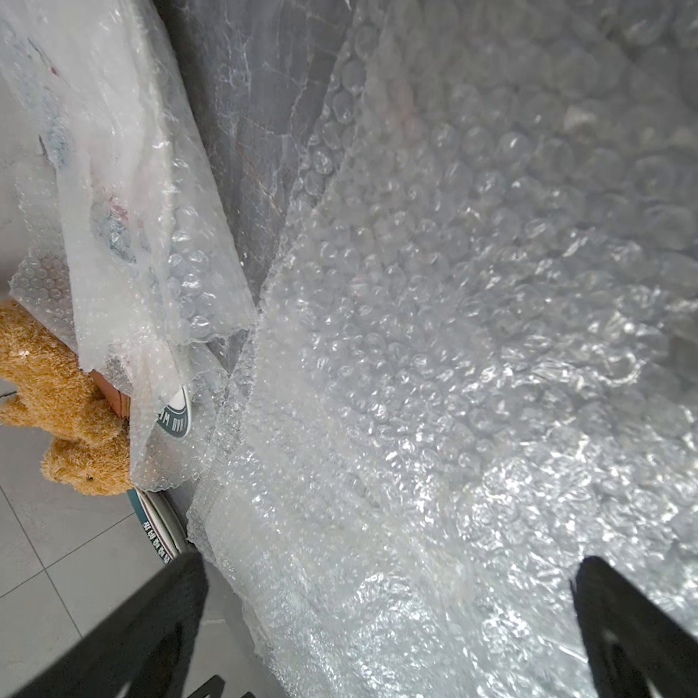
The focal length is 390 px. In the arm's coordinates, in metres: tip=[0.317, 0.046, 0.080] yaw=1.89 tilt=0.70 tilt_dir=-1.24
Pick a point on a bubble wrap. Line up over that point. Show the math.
Bubble wrap: at (611, 335)
Going straight down, the gripper lands at: (522, 431)
Offset right in the image ≈ 0.020 m
Offset up in the image ≈ 0.042 m
Image right, in the arm's axes = (cos(yaw), sin(yaw)) = (cos(1.89), sin(1.89)) = (-0.314, 0.949)
Image up, in the arm's axes = (-sin(yaw), cos(yaw)) = (-0.949, -0.314)
Move = offset right · image right + offset up · image up = 0.020 · (-0.314, 0.949) + 0.042 · (-0.949, -0.314) = (-0.046, 0.006) m
New position = tip + move = (0.317, 0.046) + (-0.046, 0.006) = (0.271, 0.052) m
Length of the move = √((-0.046)² + 0.006²) = 0.046 m
Lined up before moving (within 0.02 m)? 0.046 ≥ 0.02, so no
